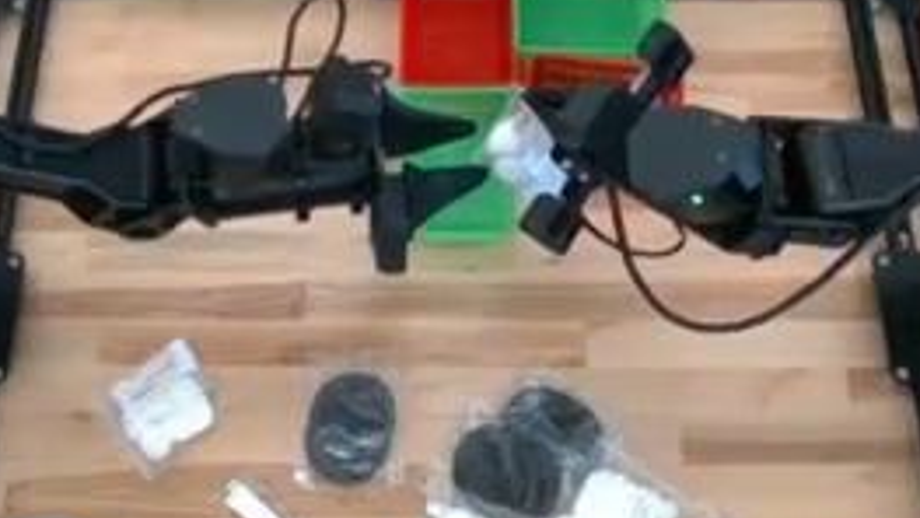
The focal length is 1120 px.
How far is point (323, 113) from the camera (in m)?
0.793
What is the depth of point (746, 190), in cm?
70.1
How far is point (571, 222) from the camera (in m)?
0.799
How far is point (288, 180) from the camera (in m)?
0.797
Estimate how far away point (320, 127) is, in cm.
79.5
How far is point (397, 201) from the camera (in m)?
0.765
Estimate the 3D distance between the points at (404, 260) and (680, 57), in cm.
24.7
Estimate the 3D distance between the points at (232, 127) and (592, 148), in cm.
23.7
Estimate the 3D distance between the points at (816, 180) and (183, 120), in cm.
40.7
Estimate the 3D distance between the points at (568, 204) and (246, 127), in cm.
23.2
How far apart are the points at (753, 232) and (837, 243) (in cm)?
5.3
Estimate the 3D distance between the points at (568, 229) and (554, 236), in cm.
1.6
